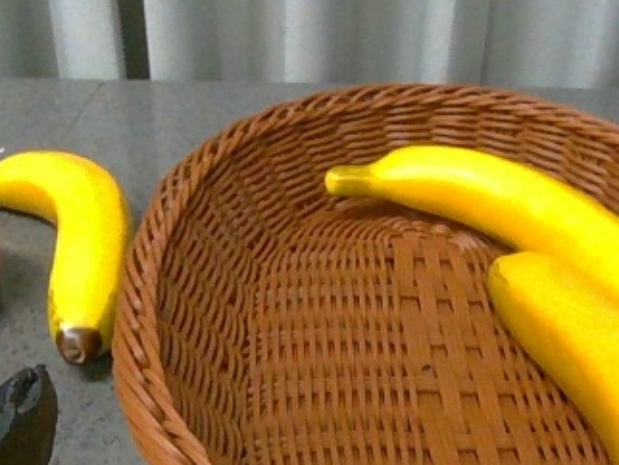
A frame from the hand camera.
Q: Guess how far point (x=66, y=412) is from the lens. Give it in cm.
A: 31.1
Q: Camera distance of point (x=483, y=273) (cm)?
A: 37.8
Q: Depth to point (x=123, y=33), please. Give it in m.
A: 0.634
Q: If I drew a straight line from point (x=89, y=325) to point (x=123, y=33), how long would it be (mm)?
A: 385
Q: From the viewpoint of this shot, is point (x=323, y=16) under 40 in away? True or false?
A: True.
